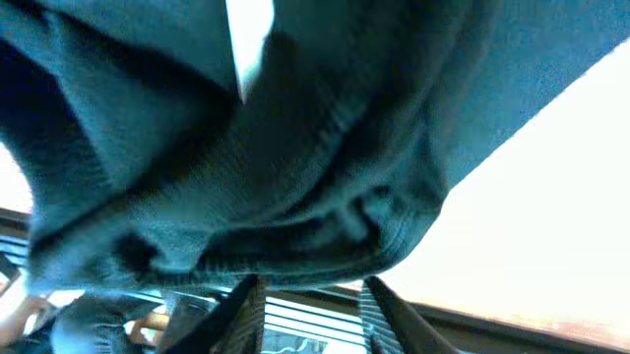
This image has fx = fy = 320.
Input: 0.4 meters: is the spot at pixel [212, 265] farther than that from the camera?
Output: nope
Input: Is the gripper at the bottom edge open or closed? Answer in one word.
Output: Open
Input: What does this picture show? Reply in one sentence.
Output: A bunched, dark blue-green piece of cloth fills much of a blurry close-up view, with a bright pale surface behind it and two dark gripper tips at the bottom edge.
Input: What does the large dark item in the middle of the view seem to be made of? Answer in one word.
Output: Fabric
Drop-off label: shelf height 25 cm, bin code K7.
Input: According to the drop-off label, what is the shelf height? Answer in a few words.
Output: 25 cm
Input: How far does the camera sit from the spot at pixel [110, 78]? Answer in meters.
Output: 0.108 meters
Input: Tell me how far into the scene the spot at pixel [598, 25] sits, measured from the camera. Answer in meters.
Output: 0.087 meters
Input: Find the depth of the point at [250, 39]. Answer in meters.
Output: 0.100 meters
